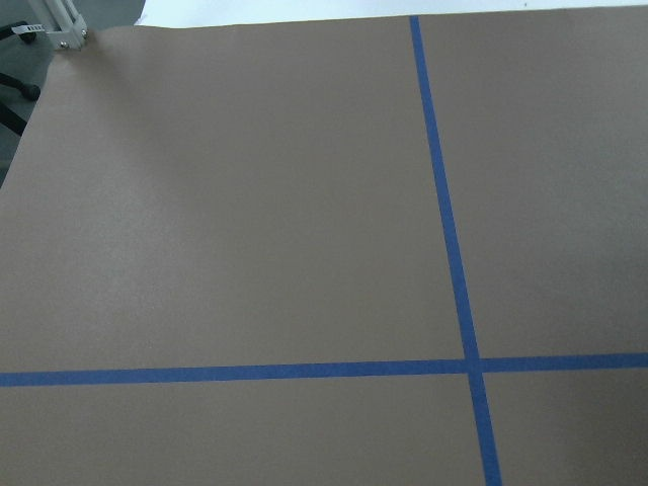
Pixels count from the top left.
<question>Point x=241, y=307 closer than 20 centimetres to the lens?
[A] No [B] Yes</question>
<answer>A</answer>
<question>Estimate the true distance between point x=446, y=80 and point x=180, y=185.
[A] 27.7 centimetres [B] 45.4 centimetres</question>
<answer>A</answer>
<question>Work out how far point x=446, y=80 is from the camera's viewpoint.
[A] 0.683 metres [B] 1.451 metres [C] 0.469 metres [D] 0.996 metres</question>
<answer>C</answer>
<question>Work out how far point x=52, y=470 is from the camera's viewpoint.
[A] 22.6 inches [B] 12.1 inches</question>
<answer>B</answer>
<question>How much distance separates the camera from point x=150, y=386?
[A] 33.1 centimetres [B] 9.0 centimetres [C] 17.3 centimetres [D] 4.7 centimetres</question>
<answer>A</answer>
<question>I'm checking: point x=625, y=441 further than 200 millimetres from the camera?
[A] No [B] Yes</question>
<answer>B</answer>
